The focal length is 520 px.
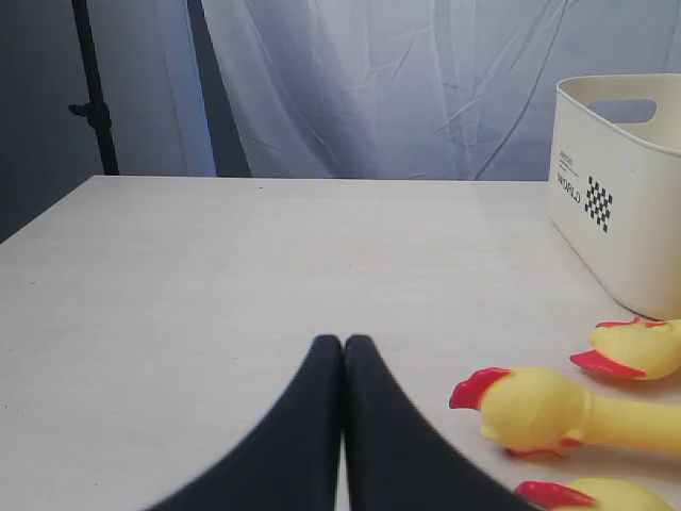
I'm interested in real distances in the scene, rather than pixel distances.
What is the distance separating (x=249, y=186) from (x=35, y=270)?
0.878 feet

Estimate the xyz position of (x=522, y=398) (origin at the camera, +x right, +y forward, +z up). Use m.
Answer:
(0.103, 0.297, -0.094)

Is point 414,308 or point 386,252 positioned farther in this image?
point 386,252

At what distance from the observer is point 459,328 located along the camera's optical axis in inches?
16.86

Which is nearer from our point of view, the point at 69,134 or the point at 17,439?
the point at 17,439

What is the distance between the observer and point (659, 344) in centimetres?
34.9

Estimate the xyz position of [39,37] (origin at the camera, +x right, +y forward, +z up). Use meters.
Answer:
(-0.507, 0.895, 0.328)

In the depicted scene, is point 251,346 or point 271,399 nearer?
point 271,399

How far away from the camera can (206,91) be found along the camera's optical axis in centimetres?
99.6

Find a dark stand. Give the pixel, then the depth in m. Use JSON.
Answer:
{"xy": [95, 96], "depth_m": 0.763}

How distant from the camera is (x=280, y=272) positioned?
0.510 m

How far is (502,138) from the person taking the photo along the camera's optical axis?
31.53 inches

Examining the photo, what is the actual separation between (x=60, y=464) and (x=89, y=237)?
0.308 metres

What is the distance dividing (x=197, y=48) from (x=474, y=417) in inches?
32.58

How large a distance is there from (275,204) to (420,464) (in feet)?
1.921

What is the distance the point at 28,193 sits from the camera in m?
1.069

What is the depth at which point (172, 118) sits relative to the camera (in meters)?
1.054

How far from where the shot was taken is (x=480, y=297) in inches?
18.23
